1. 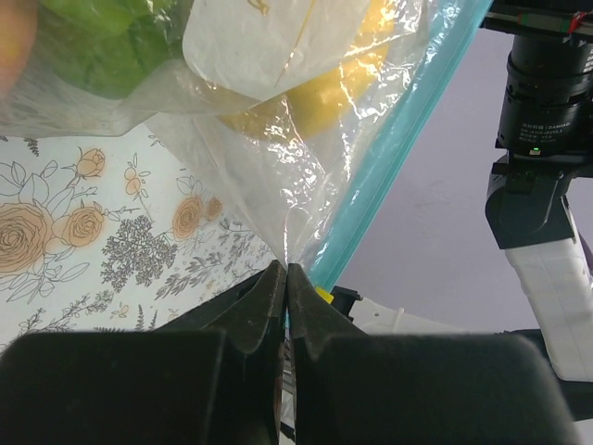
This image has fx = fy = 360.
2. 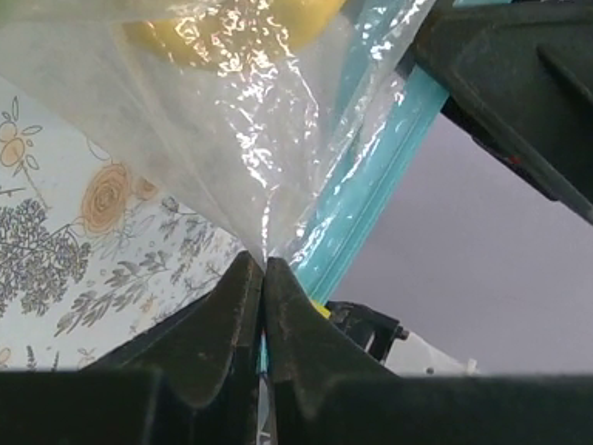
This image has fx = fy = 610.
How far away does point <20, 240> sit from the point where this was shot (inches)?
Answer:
Point <20, 240> sits about 10.4 inches away.
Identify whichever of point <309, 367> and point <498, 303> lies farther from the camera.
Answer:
Point <498, 303> is the more distant one.
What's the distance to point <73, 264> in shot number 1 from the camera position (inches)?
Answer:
Approximately 8.8 inches.
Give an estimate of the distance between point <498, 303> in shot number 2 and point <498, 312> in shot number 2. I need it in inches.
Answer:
Looks like 0.5 inches.
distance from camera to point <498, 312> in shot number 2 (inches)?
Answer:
Depth: 31.6 inches.
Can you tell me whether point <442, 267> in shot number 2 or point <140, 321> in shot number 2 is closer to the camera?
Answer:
That would be point <140, 321> in shot number 2.
